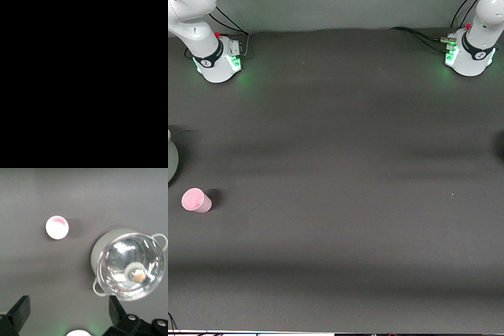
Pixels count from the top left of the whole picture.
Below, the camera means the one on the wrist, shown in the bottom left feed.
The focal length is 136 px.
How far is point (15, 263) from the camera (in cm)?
56.8
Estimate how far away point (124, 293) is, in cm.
49.1
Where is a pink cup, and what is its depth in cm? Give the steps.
Position in the image: (57, 227)
Endpoints: (48, 219), (65, 236)
Size in the image = sqrt((65 - 48)**2 + (236 - 219)**2) = 24 px
Real size ~ 8.8 cm
Depth = focal length * real size / size in the image = 136 * 8.8 / 24 = 49.9 cm
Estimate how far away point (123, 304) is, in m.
0.662
